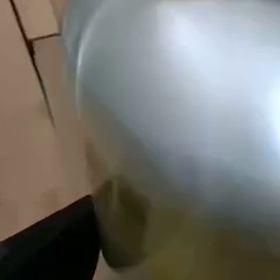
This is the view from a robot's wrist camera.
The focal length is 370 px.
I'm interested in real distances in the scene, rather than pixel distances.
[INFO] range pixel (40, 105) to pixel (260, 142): 0.183 metres.
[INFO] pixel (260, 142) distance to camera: 0.077 metres.
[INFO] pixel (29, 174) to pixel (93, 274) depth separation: 0.112 metres.
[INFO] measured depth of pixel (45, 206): 0.199 metres.
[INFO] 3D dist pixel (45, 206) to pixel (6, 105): 0.075 metres.
